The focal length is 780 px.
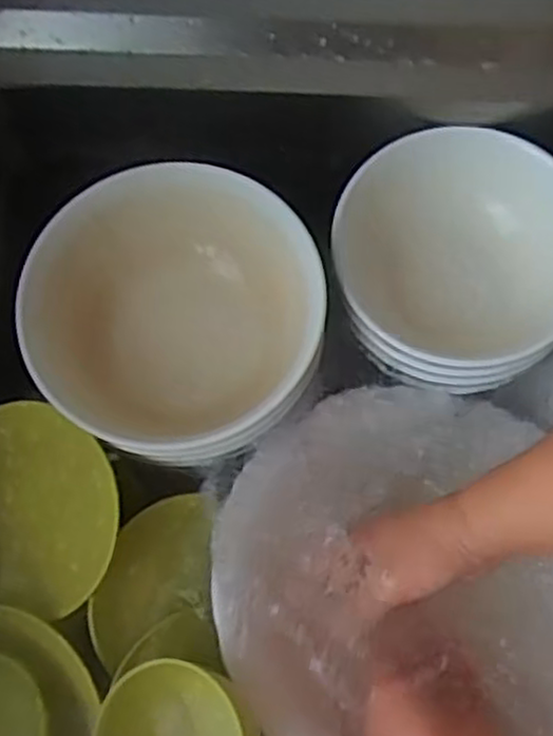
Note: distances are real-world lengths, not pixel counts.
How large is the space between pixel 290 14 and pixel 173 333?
0.240 metres

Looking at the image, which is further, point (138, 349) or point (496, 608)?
point (138, 349)

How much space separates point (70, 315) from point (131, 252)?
0.208ft

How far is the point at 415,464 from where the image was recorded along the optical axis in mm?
556

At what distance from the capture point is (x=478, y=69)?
1.877 feet

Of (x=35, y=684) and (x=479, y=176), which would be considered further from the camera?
(x=479, y=176)

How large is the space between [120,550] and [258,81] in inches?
13.52

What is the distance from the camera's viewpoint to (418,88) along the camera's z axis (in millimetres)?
574

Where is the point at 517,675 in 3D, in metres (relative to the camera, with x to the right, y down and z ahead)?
(0.156, 0.199, 0.487)

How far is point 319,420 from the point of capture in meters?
0.565

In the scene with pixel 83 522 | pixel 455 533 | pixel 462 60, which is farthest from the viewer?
pixel 462 60

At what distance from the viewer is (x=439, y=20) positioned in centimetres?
57.4

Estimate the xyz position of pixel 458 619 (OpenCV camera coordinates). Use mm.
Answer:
(121, 167, 502)

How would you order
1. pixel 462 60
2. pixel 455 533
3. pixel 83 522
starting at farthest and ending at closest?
pixel 462 60, pixel 83 522, pixel 455 533

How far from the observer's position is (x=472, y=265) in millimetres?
624

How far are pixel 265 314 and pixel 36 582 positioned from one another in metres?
0.247

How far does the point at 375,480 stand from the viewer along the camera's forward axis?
21.64 inches

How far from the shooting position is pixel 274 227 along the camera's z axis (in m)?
0.560

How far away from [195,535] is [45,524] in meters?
0.102

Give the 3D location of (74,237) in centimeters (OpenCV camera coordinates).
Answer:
(-14.2, -9.0, 56.8)

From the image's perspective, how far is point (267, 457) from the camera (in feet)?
1.780

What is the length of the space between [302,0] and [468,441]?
335 mm
